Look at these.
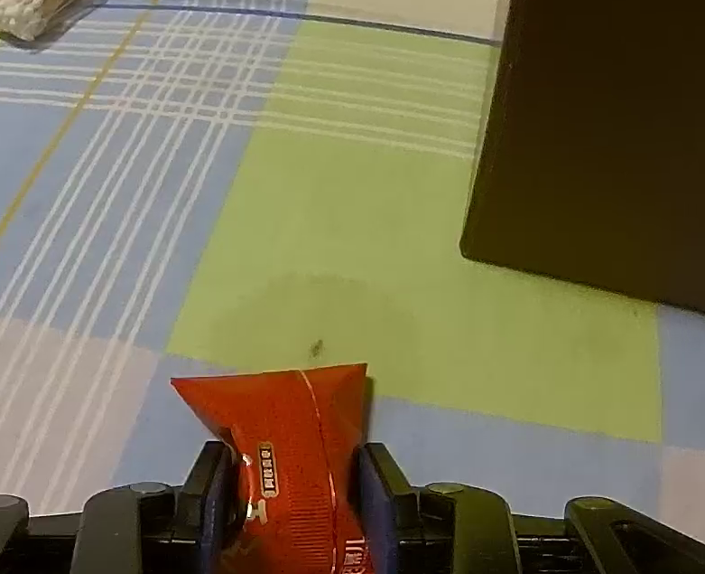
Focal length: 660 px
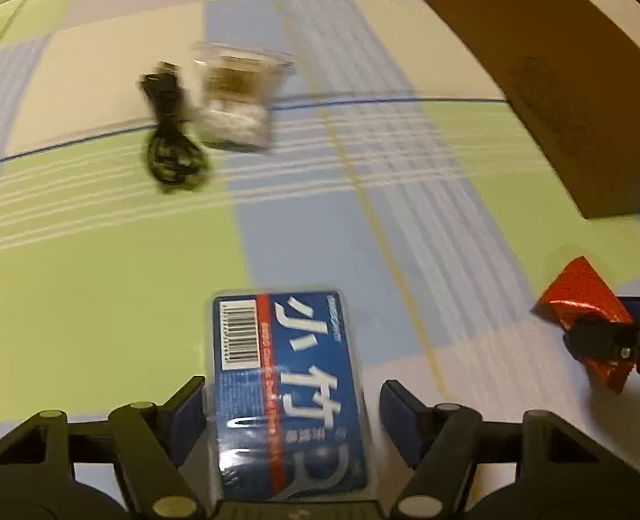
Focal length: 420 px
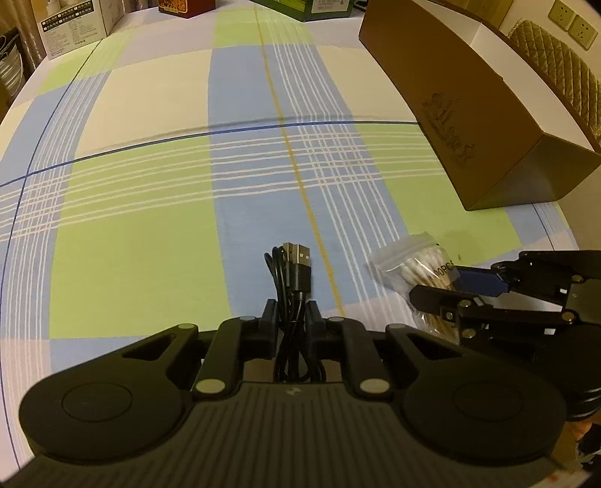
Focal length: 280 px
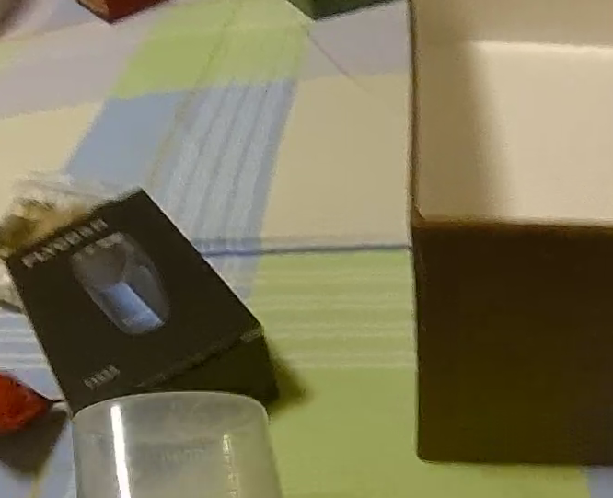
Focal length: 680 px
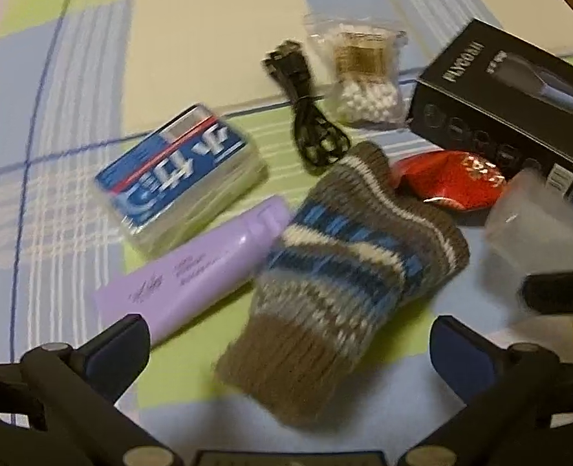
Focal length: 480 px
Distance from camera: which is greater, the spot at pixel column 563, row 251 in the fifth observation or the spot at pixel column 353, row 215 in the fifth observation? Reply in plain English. The spot at pixel column 353, row 215 in the fifth observation is further.
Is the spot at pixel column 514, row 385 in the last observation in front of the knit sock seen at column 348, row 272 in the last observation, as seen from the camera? yes
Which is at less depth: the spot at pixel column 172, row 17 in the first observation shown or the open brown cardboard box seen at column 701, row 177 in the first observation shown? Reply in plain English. The open brown cardboard box seen at column 701, row 177 in the first observation shown, it seems.
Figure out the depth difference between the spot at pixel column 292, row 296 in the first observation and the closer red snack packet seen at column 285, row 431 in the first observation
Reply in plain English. 67 mm more distance.
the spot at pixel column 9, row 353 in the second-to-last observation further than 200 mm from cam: yes
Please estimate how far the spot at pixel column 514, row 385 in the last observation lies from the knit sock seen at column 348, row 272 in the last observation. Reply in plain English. About 89 mm.
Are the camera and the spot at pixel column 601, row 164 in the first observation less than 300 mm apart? yes
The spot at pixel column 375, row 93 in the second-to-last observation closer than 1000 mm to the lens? yes
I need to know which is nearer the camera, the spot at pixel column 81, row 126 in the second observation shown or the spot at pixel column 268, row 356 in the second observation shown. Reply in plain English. I'd say the spot at pixel column 268, row 356 in the second observation shown.
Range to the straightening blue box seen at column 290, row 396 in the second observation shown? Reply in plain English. Its depth is about 132 mm.
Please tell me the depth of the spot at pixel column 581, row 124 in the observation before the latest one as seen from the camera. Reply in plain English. Close to 402 mm.
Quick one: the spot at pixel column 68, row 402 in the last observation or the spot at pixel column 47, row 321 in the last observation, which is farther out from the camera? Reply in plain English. The spot at pixel column 47, row 321 in the last observation.
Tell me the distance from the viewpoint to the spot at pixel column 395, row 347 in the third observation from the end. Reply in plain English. I'd estimate 82 mm.
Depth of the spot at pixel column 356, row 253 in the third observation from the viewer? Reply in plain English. Depth: 203 mm.
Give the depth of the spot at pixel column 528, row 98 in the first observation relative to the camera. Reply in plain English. Its depth is about 154 mm.
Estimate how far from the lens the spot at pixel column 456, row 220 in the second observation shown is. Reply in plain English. Depth: 229 mm.
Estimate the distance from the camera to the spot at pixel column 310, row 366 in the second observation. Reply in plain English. Approximately 139 mm.
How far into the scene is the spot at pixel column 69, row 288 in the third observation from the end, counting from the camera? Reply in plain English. 161 mm or so.
